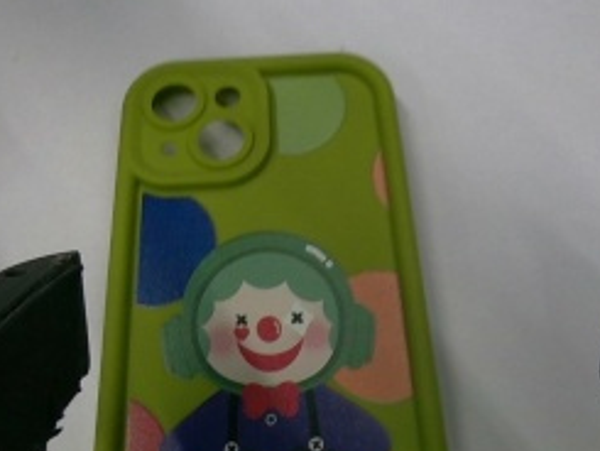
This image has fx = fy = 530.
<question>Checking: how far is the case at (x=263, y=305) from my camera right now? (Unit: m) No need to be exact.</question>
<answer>0.12 m</answer>
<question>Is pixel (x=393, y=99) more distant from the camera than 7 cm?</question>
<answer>yes</answer>
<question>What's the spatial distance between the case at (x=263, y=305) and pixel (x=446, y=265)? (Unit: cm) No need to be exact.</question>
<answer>5 cm</answer>
